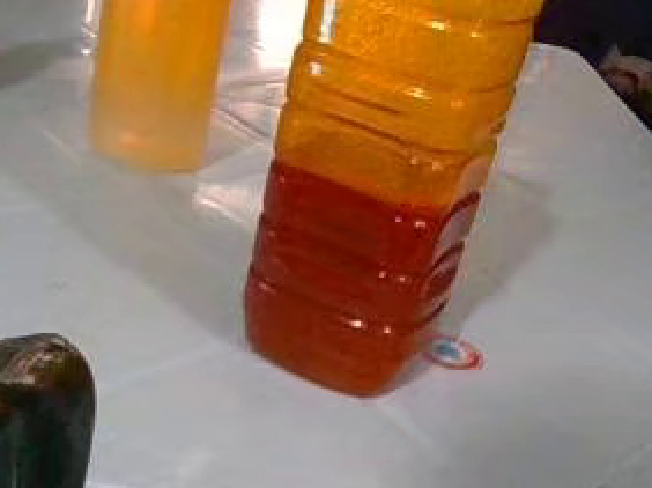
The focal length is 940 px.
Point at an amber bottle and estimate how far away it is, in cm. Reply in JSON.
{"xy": [424, 77], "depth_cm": 23.7}
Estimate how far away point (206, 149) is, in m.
0.452
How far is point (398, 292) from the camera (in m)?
0.262
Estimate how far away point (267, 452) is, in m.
0.245
